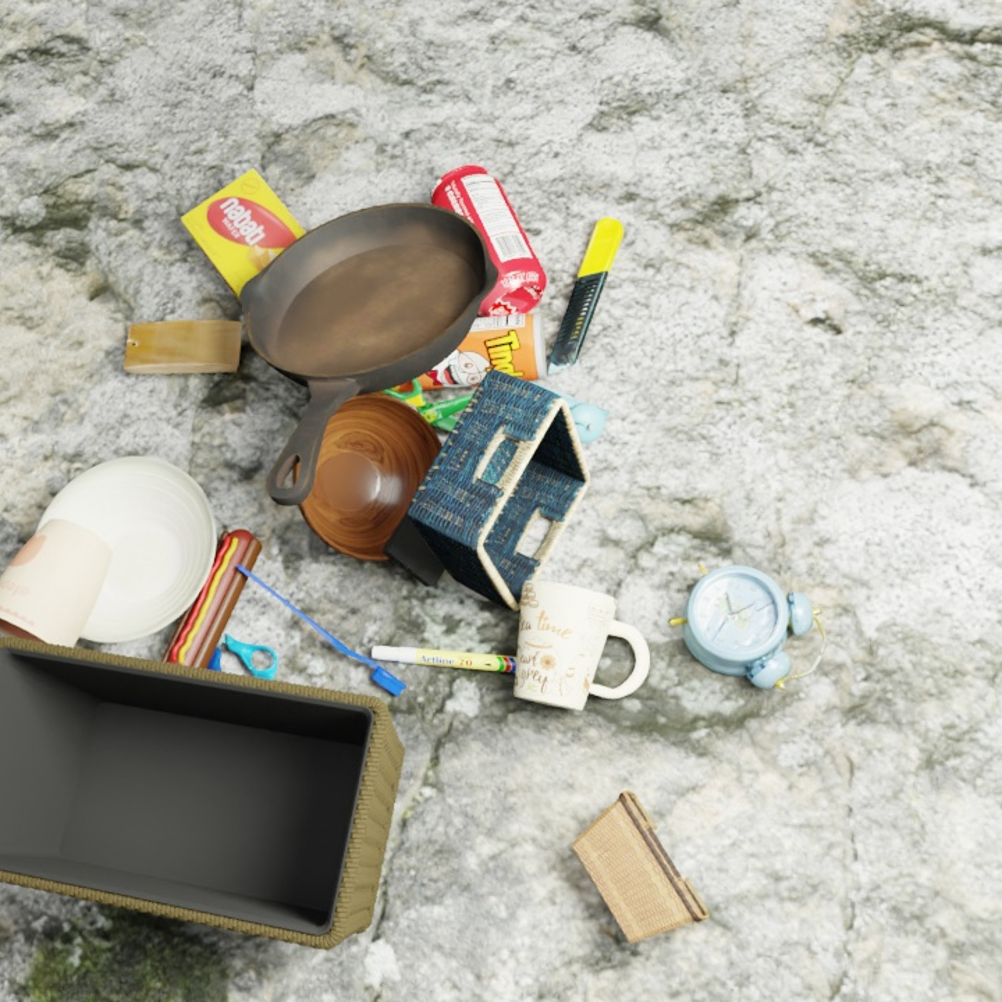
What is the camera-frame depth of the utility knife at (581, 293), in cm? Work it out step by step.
Edges: (613, 218), (556, 369)
Physical size across the line of sight ≈ 15.3 cm
Apparent size = √((613 − 556)² + (369 − 218)²) = 161 px
Focal length ≈ 1280 px
Distance from the camera = focal length × physical size ÷ apparent size = 1280 × 15.3 ÷ 161 = 121.6 cm
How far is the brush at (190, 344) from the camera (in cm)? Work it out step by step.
Edges: (125, 346), (242, 346)
Physical size across the line of sight ≈ 11.5 cm
Apparent size = 242 − 125 = 117 px
Distance from the camera = focal length × physical size ÷ apparent size = 1280 × 11.5 ÷ 117 = 125.8 cm
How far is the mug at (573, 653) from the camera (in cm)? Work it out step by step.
Edges: (515, 656), (650, 655)
Physical size across the line of sight ≈ 11.5 cm
Apparent size = √((650 − 515)² + (656 − 655)²) = 135 px
Distance from the camera = focal length × physical size ÷ apparent size = 1280 × 11.5 ÷ 135 = 109.0 cm
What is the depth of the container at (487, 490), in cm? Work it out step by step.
Edges: (560, 395), (453, 578)
Physical size across the line of sight ≈ 17.8 cm
Apparent size = √((560 − 453)² + (578 − 395)²) = 212 px
Distance from the camera = focal length × physical size ÷ apparent size = 1280 × 17.8 ÷ 212 = 107.5 cm
